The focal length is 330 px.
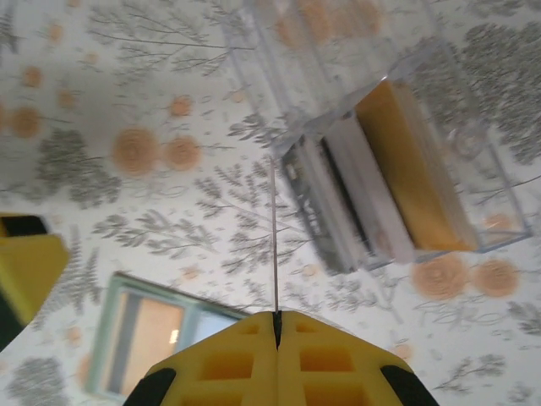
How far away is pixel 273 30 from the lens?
260 millimetres

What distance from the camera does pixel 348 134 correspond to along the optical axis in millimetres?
181

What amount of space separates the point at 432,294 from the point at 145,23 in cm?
31.6

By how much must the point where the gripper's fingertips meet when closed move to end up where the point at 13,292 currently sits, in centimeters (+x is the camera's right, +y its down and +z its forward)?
(-10.5, 0.0, 3.7)

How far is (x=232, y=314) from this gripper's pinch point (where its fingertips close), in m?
0.185

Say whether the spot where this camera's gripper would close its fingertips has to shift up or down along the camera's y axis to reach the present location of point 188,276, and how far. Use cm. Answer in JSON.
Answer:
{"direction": "down", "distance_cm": 2.5}

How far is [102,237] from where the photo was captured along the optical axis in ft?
0.918

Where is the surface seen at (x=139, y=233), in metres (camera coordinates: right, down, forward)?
(-0.112, 0.025, 0.276)

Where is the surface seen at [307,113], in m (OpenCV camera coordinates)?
(0.027, -0.069, 0.258)

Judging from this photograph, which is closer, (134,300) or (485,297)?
(485,297)

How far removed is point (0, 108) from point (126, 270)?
18.4cm

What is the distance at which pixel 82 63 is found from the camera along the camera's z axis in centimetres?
28.0

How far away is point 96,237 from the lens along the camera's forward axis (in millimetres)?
281

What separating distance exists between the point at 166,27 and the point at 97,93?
0.264ft

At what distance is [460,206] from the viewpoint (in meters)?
0.152

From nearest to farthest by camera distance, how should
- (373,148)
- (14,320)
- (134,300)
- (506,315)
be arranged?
(14,320) < (373,148) < (506,315) < (134,300)

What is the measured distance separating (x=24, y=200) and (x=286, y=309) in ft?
0.814

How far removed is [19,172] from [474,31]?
39.0 cm

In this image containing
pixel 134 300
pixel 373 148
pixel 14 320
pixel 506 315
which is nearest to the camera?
pixel 14 320

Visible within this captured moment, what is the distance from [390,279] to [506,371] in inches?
4.23

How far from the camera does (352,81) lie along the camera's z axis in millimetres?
253

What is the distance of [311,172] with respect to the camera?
20.4 centimetres

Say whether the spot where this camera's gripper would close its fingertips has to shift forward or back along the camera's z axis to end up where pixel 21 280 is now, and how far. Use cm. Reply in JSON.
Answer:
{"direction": "forward", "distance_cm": 4.0}

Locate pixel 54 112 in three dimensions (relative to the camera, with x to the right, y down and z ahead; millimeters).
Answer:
(-190, -79, 284)

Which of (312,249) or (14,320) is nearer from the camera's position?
(14,320)

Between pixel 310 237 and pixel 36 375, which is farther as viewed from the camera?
pixel 36 375

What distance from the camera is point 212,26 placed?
0.871ft
